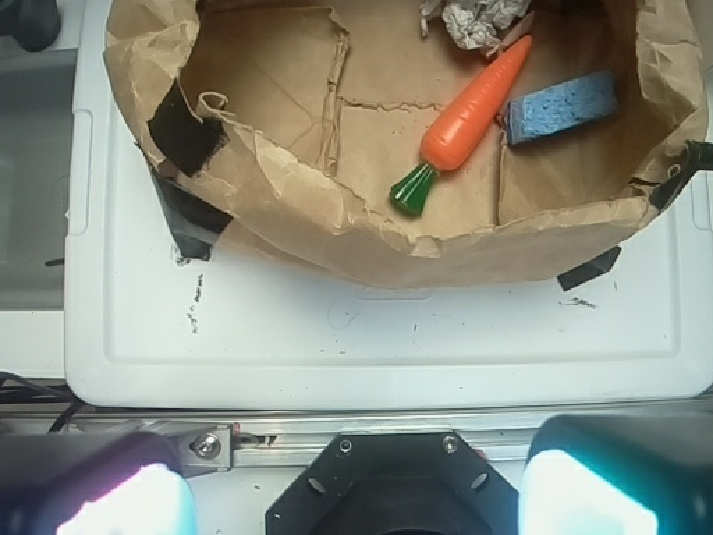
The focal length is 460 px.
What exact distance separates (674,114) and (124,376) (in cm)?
31.4

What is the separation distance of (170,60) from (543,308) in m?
0.236

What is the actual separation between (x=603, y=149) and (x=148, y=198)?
28.0 cm

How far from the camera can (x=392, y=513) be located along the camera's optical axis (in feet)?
0.645

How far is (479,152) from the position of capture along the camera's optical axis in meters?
0.284

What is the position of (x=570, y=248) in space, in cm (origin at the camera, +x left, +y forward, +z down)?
(-8.2, 17.7, -0.7)

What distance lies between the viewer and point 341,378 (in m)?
0.270

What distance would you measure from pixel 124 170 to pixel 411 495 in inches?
9.93

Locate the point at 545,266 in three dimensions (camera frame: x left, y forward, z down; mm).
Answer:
(-81, 197, -1)

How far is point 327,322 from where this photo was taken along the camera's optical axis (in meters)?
0.274

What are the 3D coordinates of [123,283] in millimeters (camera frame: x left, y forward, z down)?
(143, 274, 9)

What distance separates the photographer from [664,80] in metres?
0.193

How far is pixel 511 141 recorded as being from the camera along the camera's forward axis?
0.269 meters

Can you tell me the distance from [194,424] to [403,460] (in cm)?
12.4

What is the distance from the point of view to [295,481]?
0.249m

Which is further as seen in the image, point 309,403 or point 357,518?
point 309,403

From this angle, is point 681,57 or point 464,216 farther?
point 464,216

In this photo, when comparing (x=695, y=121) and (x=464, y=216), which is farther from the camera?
(x=464, y=216)

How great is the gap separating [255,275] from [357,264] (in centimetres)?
12.7

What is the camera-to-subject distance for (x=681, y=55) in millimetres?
190

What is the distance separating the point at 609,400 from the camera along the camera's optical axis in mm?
273
